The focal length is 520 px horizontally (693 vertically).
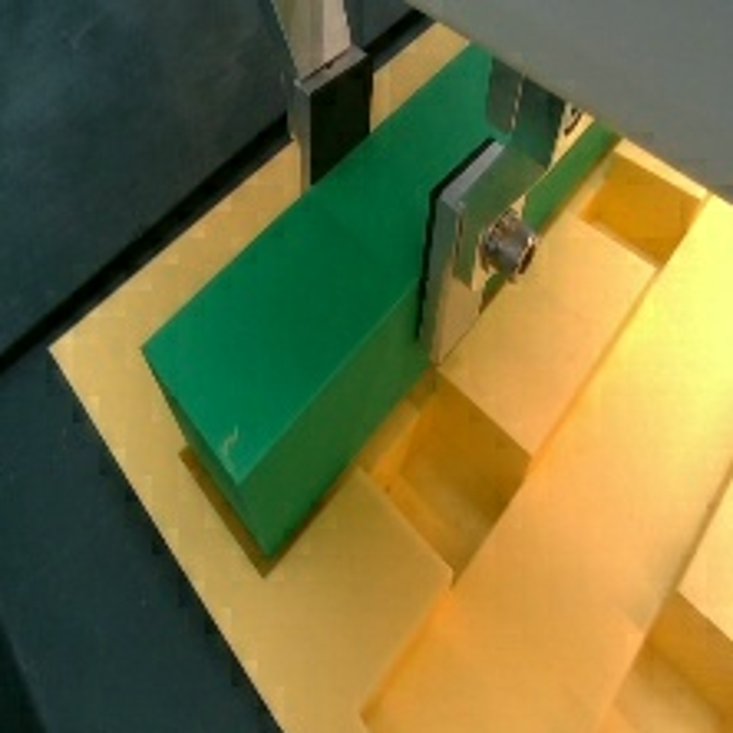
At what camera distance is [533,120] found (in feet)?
0.322

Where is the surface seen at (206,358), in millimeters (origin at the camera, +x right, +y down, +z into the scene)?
(-35, -1, 112)

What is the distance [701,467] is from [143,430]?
0.524 ft

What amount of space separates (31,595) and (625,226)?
248 mm

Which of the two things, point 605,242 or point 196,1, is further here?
point 196,1

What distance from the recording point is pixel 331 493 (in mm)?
138

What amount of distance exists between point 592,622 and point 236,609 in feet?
0.288

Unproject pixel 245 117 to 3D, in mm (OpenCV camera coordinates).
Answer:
(-67, -105, 288)

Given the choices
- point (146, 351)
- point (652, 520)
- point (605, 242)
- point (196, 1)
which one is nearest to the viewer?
point (146, 351)

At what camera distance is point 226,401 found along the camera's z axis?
4.25 inches

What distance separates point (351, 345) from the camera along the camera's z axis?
0.114 m

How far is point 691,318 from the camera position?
0.553 ft

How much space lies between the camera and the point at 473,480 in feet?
0.537

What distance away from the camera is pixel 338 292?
0.120 metres

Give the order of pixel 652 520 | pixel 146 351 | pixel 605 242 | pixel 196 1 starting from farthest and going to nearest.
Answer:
pixel 196 1 > pixel 605 242 > pixel 652 520 > pixel 146 351

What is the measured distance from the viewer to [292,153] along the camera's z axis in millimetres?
206

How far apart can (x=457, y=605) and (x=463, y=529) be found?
0.028 m

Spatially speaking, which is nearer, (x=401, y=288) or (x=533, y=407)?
(x=401, y=288)

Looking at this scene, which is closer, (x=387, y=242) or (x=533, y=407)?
(x=387, y=242)

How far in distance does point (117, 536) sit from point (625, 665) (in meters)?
0.172

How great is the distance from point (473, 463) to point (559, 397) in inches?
1.21

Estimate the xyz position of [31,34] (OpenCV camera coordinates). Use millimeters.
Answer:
(-156, -116, 235)

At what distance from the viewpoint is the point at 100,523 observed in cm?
19.6
